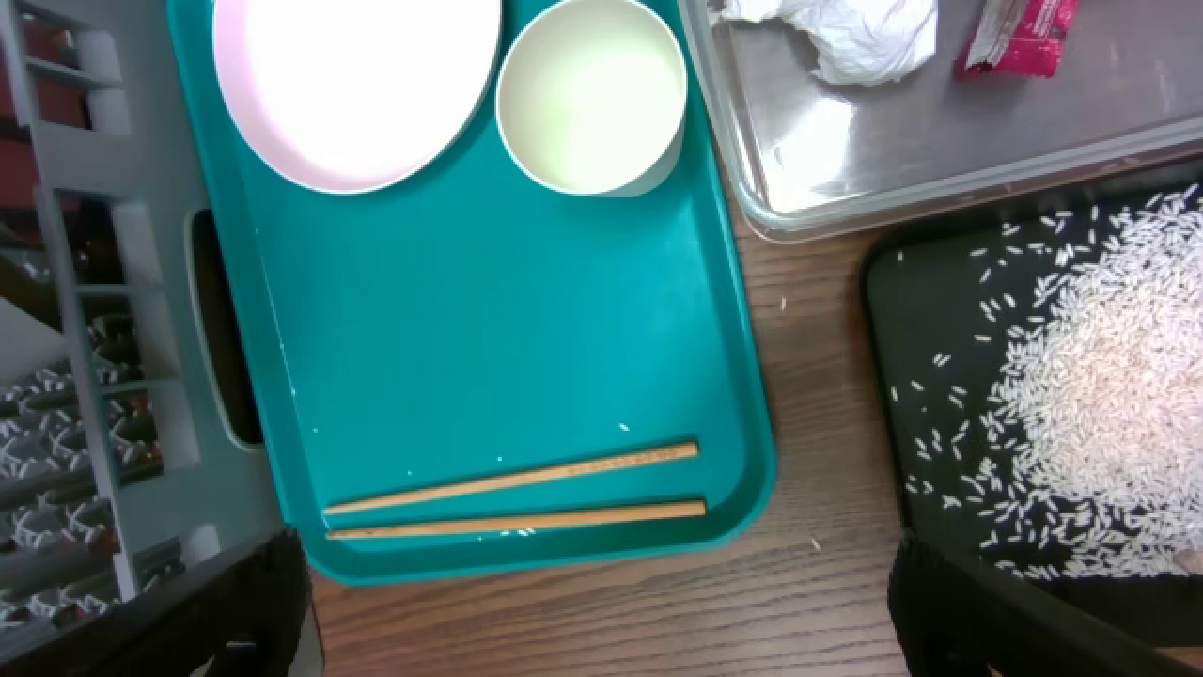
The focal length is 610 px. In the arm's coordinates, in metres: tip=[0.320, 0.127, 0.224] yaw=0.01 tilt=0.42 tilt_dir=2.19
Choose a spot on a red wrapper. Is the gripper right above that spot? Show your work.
Red wrapper: at (1017, 46)
Where the gripper would land: (707, 365)
Offset right in the picture ≈ 0.117 m
Offset up in the picture ≈ 0.133 m
Picture right, in the arm's axes = (cos(yaw), sin(yaw)) = (cos(0.01), sin(0.01)) = (1.000, 0.010)
Picture up, in the arm's axes = (-sin(yaw), cos(yaw)) = (-0.010, 1.000)
Move = offset right * picture right + offset up * picture up = 0.117 * (1.000, 0.010) + 0.133 * (-0.010, 1.000) = (0.116, 0.134) m
Goal = tip + move = (0.320, 0.127) + (0.116, 0.134) = (0.436, 0.261) m
Distance to move = sqrt(0.116^2 + 0.134^2) = 0.177 m
Lined up (within 0.02 m)? 0.177 >= 0.02, so no
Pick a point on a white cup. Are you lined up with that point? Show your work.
White cup: at (591, 81)
Where the gripper would land: (707, 365)
Offset right in the picture ≈ -0.043 m
Offset up in the picture ≈ 0.121 m
Picture right, in the arm's axes = (cos(yaw), sin(yaw)) = (cos(0.01), sin(0.01)) = (1.000, 0.010)
Picture up, in the arm's axes = (-sin(yaw), cos(yaw)) = (-0.010, 1.000)
Move = offset right * picture right + offset up * picture up = -0.043 * (1.000, 0.010) + 0.121 * (-0.010, 1.000) = (-0.044, 0.121) m
Goal = tip + move = (0.320, 0.127) + (-0.044, 0.121) = (0.276, 0.248) m
Distance to move = sqrt((-0.044)^2 + 0.121^2) = 0.129 m
Lined up (within 0.02 m)? 0.129 >= 0.02, so no
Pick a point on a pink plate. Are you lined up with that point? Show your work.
Pink plate: at (352, 76)
Where the gripper would land: (707, 365)
Offset right in the picture ≈ -0.208 m
Offset up in the picture ≈ 0.162 m
Picture right, in the arm's axes = (cos(yaw), sin(yaw)) = (cos(0.01), sin(0.01)) = (1.000, 0.010)
Picture up, in the arm's axes = (-sin(yaw), cos(yaw)) = (-0.010, 1.000)
Move = offset right * picture right + offset up * picture up = -0.208 * (1.000, 0.010) + 0.162 * (-0.010, 1.000) = (-0.210, 0.160) m
Goal = tip + move = (0.320, 0.127) + (-0.210, 0.160) = (0.110, 0.287) m
Distance to move = sqrt((-0.210)^2 + 0.160^2) = 0.264 m
Lined up (within 0.02 m)? 0.264 >= 0.02, so no
